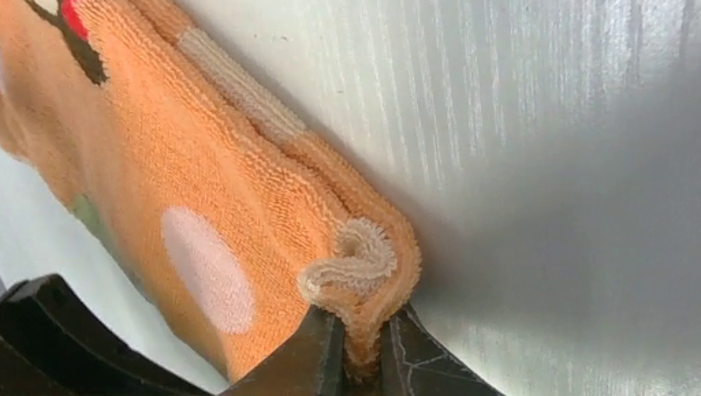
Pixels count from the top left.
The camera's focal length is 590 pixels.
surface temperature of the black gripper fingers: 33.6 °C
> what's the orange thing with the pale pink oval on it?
It looks like a folded terry cloth, probably a towel.
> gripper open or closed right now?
Closed, pinching fabric
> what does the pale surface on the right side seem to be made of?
It looks like a smooth, slightly glossy hard material, maybe metal or laminate.
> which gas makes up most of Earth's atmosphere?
Nitrogen
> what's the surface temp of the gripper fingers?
33.6 °C
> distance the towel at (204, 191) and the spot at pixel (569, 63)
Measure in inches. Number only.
4.3
